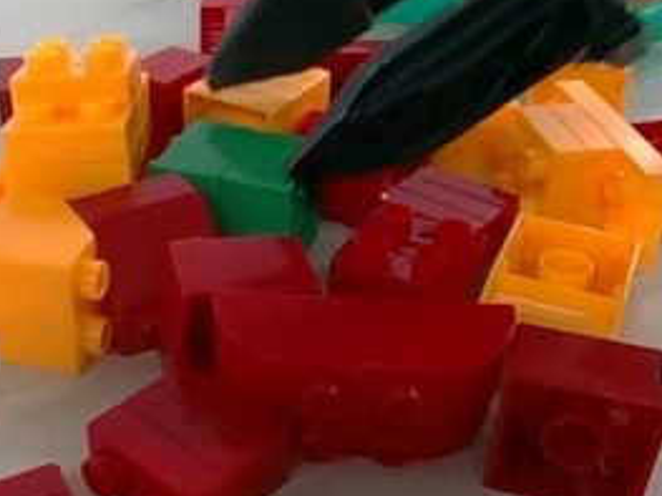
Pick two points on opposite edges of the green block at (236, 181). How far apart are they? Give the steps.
Actual span ~ 3.9 cm
Endpoints: (151, 167), (303, 192)
Apparent span = sqrt((303 - 151)**2 + (192 - 167)**2) = 154 px
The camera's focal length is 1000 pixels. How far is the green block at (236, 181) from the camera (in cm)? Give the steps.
Depth = focal length * actual span / apparent span = 1000 * 3.9 / 154 = 25.3 cm
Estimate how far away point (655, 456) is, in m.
0.18
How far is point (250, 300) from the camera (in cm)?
20.2
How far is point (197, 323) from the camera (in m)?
0.21
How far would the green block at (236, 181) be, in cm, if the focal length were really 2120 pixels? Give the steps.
Depth = focal length * actual span / apparent span = 2120 * 3.9 / 154 = 53.7 cm
